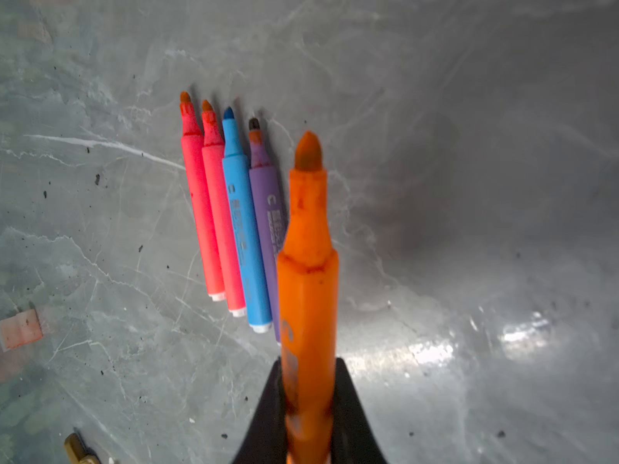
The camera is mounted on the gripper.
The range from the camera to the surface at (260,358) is 17.9 cm.
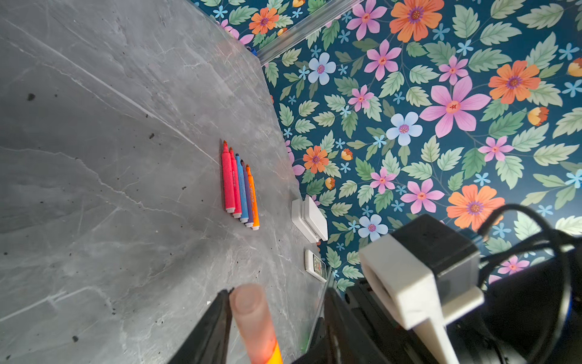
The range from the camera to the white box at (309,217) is 53.3 cm.
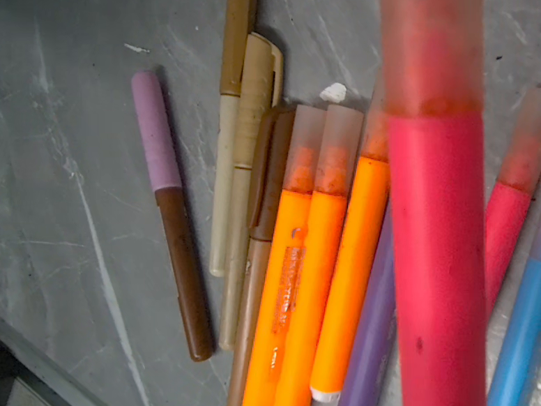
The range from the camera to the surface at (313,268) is 20.5 cm.
